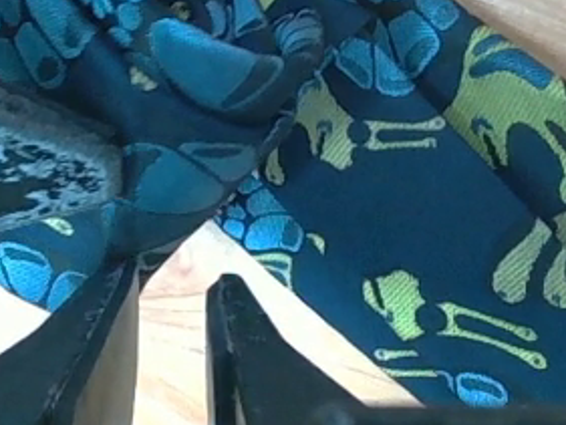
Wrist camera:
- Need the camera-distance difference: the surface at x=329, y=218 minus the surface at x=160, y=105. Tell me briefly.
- By about 4.2 cm.
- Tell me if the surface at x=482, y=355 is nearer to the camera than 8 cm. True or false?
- False
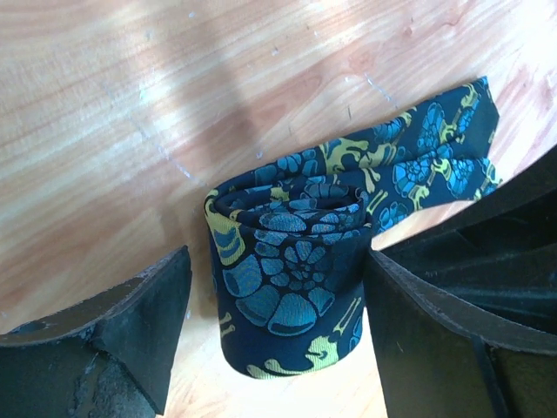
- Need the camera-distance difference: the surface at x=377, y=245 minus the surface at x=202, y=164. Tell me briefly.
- By about 9.0 cm.
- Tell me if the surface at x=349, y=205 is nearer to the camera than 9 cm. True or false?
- False
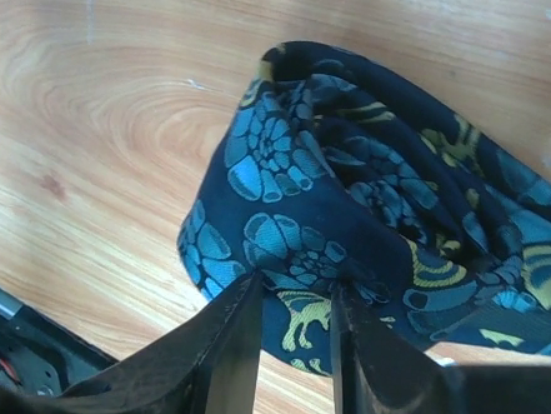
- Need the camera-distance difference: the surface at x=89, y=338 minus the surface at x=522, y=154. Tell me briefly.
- By about 20.0 cm.
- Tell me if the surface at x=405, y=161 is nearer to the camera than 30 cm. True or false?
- True
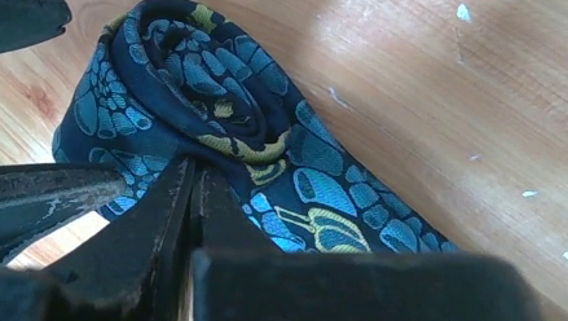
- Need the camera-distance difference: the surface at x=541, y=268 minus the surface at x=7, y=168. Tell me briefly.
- By about 3.7 cm.
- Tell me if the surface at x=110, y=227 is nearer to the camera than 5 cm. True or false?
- False
